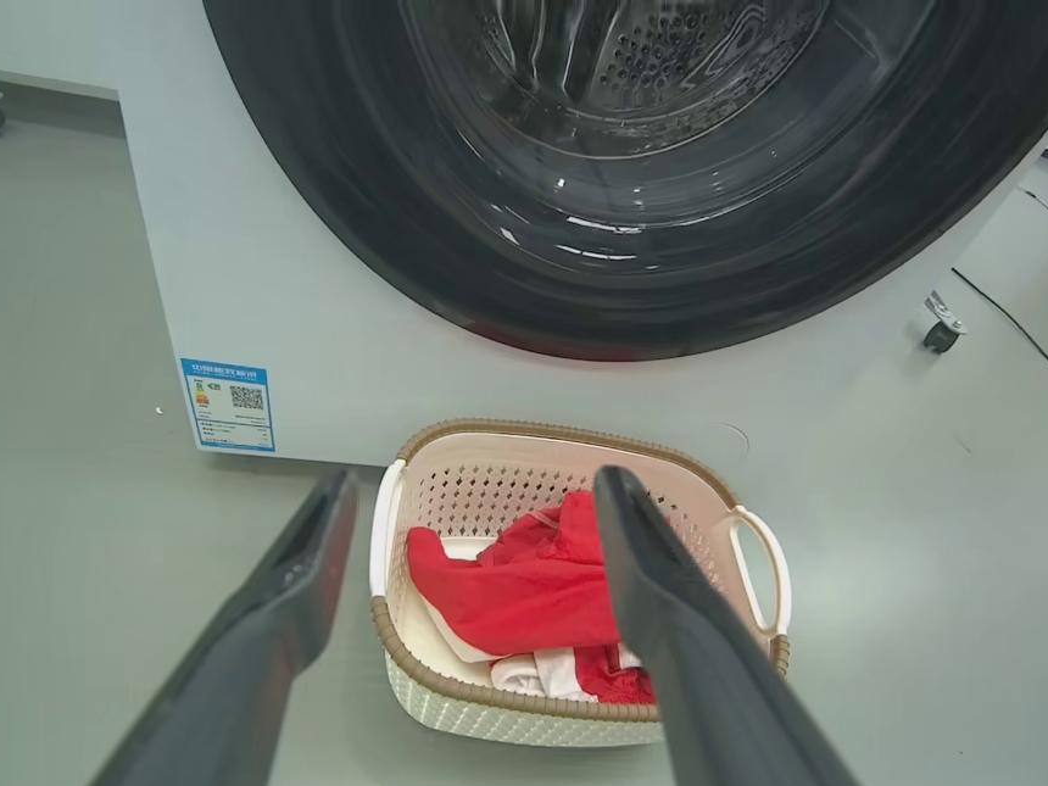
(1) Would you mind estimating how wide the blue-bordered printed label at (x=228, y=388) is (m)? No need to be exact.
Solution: 0.07 metres
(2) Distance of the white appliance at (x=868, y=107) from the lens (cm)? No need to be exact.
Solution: 37 centimetres
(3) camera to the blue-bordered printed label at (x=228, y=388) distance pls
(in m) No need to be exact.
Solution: 0.51 metres
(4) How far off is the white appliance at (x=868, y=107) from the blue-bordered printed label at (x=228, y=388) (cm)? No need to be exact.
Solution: 52 centimetres
